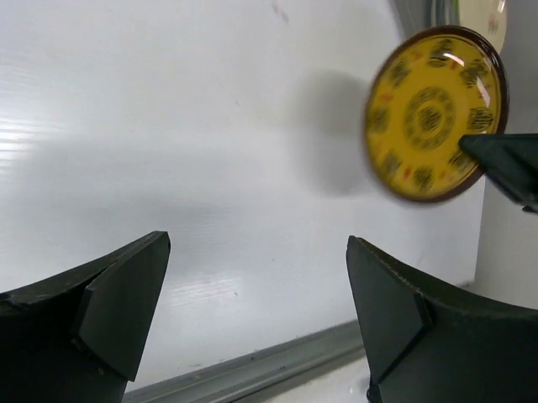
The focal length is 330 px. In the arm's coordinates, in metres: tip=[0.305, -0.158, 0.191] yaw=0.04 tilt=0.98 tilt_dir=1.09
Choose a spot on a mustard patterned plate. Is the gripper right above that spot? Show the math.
Mustard patterned plate: pixel (440, 90)
Going straight down, the gripper lands at: (145, 209)
Gap right in the image ~ 0.206 m
Gap up in the image ~ 0.105 m
Image right, in the arm's axes = (cos(yaw), sin(yaw)) = (cos(0.04), sin(0.04)) = (0.999, 0.040)
Image up, in the arm's axes = (-sin(yaw), cos(yaw)) = (-0.040, 0.999)
Move = gap right * image right + gap up * image up = 0.206 * (0.999, 0.040) + 0.105 * (-0.040, 0.999) = (0.202, 0.113) m
Goal = tip + move = (0.305, -0.158) + (0.202, 0.113) = (0.507, -0.045) m
Length of the move = sqrt(0.202**2 + 0.113**2) = 0.231 m
Lined up (within 0.02 m)? 0.231 >= 0.02, so no
